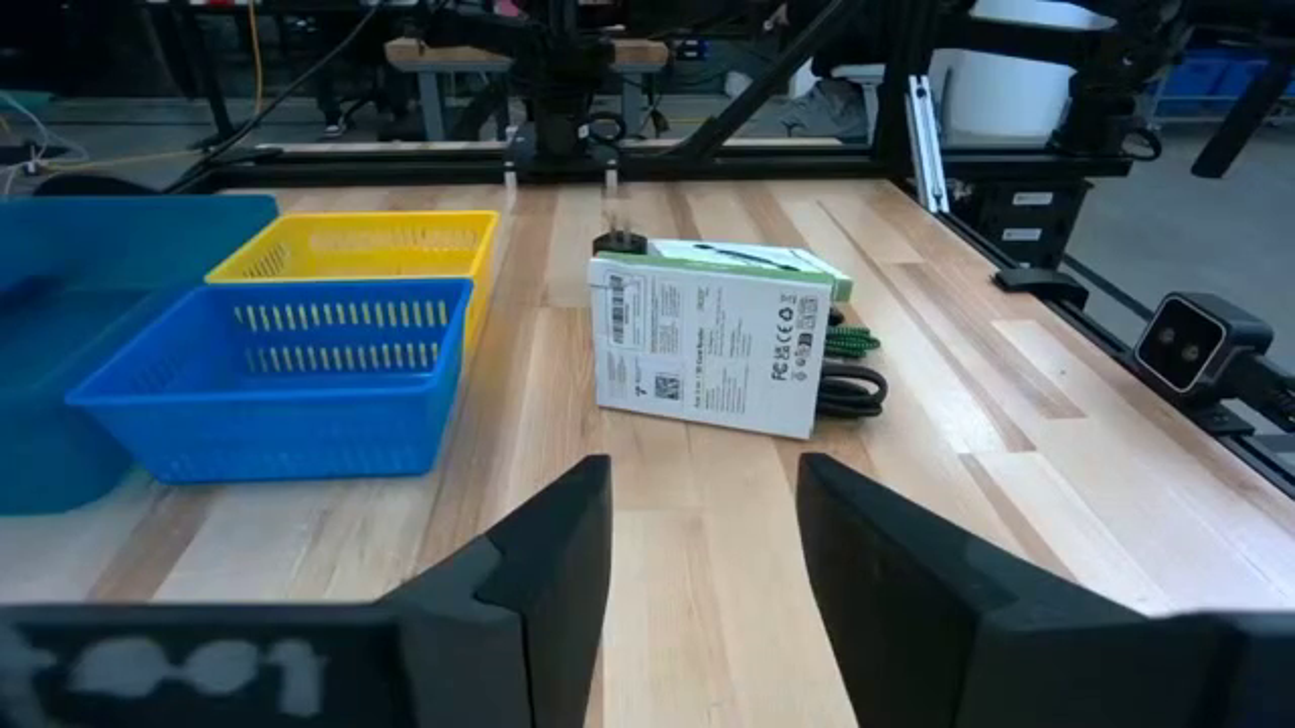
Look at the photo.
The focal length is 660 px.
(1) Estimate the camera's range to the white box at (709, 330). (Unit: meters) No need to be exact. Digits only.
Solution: 0.32
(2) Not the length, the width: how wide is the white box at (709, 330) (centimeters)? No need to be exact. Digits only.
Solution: 12
